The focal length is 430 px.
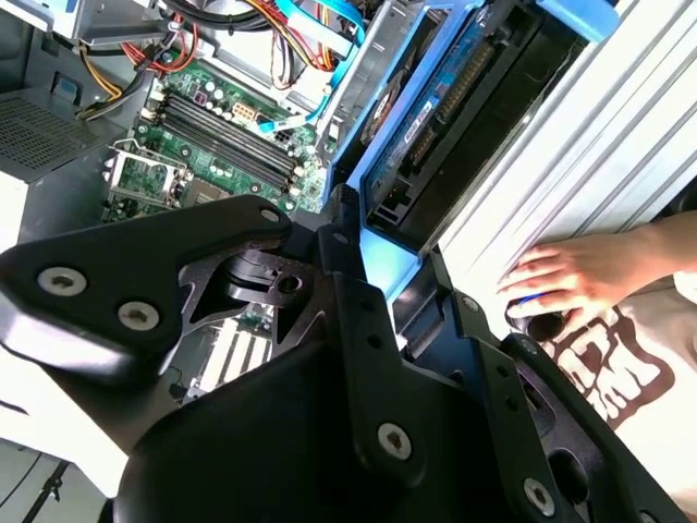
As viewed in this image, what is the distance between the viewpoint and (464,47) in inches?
4.92

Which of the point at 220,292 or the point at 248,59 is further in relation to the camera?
the point at 248,59

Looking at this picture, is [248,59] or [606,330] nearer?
[248,59]

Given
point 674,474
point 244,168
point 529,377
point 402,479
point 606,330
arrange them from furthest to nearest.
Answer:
point 606,330 → point 674,474 → point 244,168 → point 529,377 → point 402,479

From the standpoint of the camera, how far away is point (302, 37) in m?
0.321

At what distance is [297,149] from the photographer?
0.416m

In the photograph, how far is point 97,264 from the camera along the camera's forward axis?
2.81 inches

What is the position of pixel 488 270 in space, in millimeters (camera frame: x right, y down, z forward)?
(166, 14, 505)

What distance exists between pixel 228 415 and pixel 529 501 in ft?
0.161

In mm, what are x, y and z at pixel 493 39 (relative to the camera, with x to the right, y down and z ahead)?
(41, -62, 120)

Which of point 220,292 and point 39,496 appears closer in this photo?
point 220,292

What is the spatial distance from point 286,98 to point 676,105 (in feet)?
1.227

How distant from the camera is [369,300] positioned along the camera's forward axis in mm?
94

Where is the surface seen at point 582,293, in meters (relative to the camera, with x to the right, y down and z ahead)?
(0.244, 0.036, 0.445)

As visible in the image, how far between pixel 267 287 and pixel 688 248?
514 millimetres

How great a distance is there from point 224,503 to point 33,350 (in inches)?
1.41

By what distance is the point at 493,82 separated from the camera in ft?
0.405

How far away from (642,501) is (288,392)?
72 millimetres

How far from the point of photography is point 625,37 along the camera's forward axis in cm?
38.4

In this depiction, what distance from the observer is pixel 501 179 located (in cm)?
45.0

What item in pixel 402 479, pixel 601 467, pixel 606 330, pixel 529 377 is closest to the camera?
pixel 402 479

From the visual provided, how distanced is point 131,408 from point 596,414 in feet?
0.333

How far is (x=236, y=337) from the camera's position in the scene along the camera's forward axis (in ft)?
1.640
